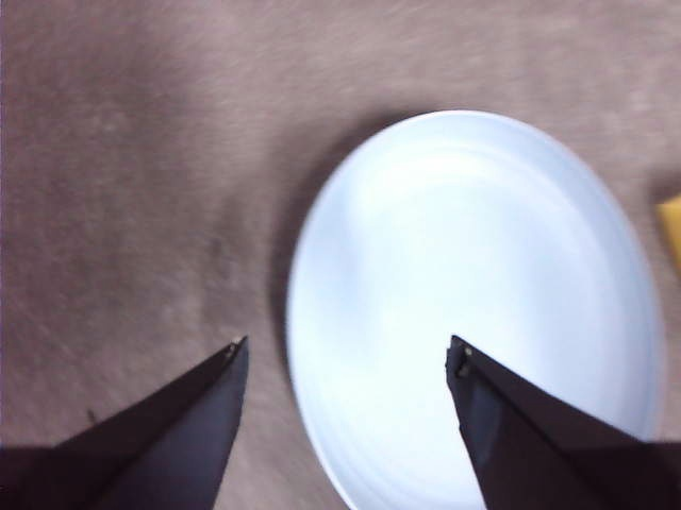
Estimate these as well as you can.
Q: the camera and the point at (93,366) less than 39 cm apart?
A: yes
Q: What is the Euclidean distance between the point at (254,397) and the point at (598,445) in cm? Use a full sentence.
A: Between the point at (254,397) and the point at (598,445), the distance is 14.8 cm.
Q: The point at (331,50) and the point at (254,397): which one is nearer to the camera? Use a full sentence.
A: For the point at (331,50) versus the point at (254,397), closer to the camera is the point at (254,397).
Q: is the point at (569,84) nearer to camera compared to the point at (342,368)
A: no
